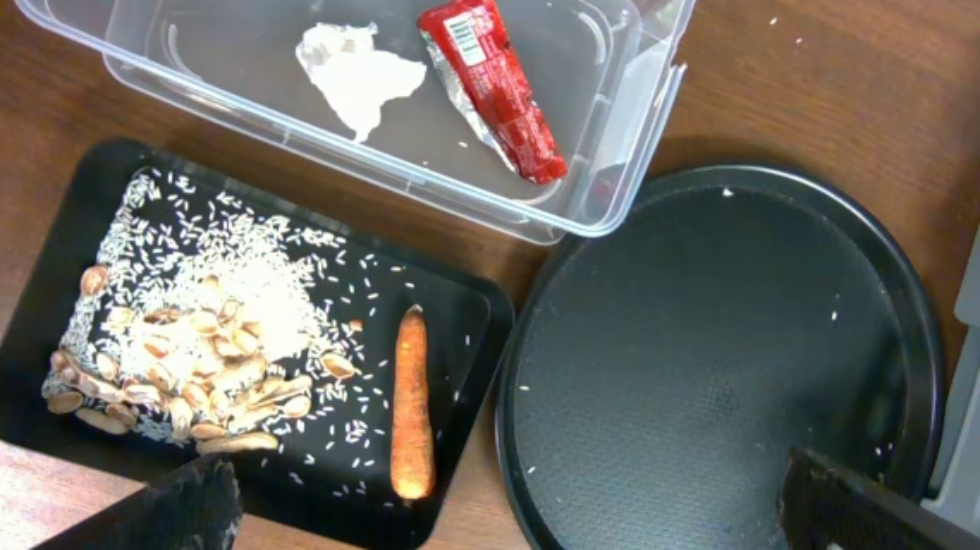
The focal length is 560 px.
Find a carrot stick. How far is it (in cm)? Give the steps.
Position in the image: (411, 399)
Opposite edges: (412, 306), (412, 501)
Span in pixels = 501 - 306 = 195 px
Actual span: about 12.7 cm
Depth = focal length * actual span / span in pixels = 560 * 12.7 / 195 = 36.5 cm
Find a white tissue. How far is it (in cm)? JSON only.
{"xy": [358, 73], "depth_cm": 33.9}
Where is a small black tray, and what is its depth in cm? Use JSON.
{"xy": [33, 344], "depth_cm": 33.8}
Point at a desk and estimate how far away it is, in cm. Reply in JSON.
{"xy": [822, 76], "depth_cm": 45.1}
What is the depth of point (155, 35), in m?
0.359
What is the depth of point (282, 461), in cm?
37.5
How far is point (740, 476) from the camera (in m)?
0.436
